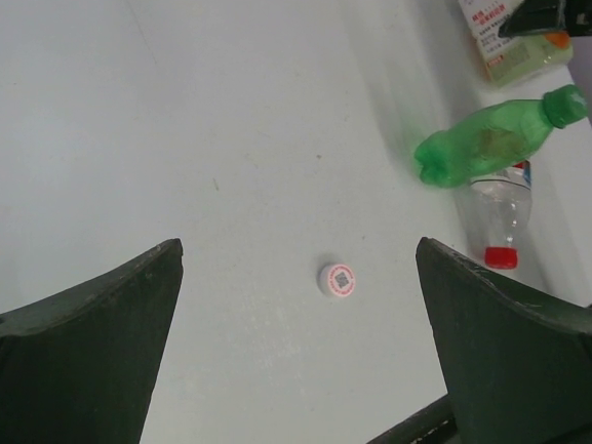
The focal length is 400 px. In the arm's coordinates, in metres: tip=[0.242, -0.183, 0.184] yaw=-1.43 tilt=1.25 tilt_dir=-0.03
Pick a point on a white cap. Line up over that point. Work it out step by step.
White cap: pixel (336, 279)
Where the gripper would land: (197, 292)
Gap right in the picture ≈ 0.116 m
Gap up in the picture ≈ 0.016 m
Picture right, in the arm's axes = (cos(yaw), sin(yaw)) = (cos(-1.43), sin(-1.43)) = (0.140, -0.990)
Picture up, in the arm's axes = (-sin(yaw), cos(yaw)) = (0.990, 0.140)
Move = gap right × picture right + gap up × picture up = 0.116 × (0.140, -0.990) + 0.016 × (0.990, 0.140) = (0.032, -0.113) m
Target = tip + move = (0.242, -0.183) + (0.032, -0.113) = (0.274, -0.296) m
Distance to move = √(0.032² + (-0.113)²) = 0.117 m
Lined up before the move (within 0.02 m)? 0.117 ≥ 0.02, so no
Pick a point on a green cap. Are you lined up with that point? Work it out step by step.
Green cap: pixel (563, 105)
Where the gripper would land: (197, 292)
Gap right in the picture ≈ 0.234 m
Gap up in the picture ≈ 0.134 m
Picture right, in the arm's axes = (cos(yaw), sin(yaw)) = (cos(-1.43), sin(-1.43)) = (0.140, -0.990)
Picture up, in the arm's axes = (-sin(yaw), cos(yaw)) = (0.990, 0.140)
Move = gap right × picture right + gap up × picture up = 0.234 × (0.140, -0.990) + 0.134 × (0.990, 0.140) = (0.165, -0.213) m
Target = tip + move = (0.242, -0.183) + (0.165, -0.213) = (0.407, -0.396) m
Distance to move = √(0.165² + (-0.213)²) = 0.269 m
Lined up (within 0.02 m)? 0.269 ≥ 0.02, so no
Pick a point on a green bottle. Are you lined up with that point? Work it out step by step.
Green bottle: pixel (504, 133)
Where the gripper would land: (197, 292)
Gap right in the picture ≈ 0.226 m
Gap up in the picture ≈ 0.131 m
Picture right, in the arm's axes = (cos(yaw), sin(yaw)) = (cos(-1.43), sin(-1.43)) = (0.140, -0.990)
Picture up, in the arm's axes = (-sin(yaw), cos(yaw)) = (0.990, 0.140)
Move = gap right × picture right + gap up × picture up = 0.226 × (0.140, -0.990) + 0.131 × (0.990, 0.140) = (0.161, -0.205) m
Target = tip + move = (0.242, -0.183) + (0.161, -0.205) = (0.403, -0.388) m
Distance to move = √(0.161² + (-0.205)²) = 0.261 m
Lined up (within 0.02 m)? 0.261 ≥ 0.02, so no
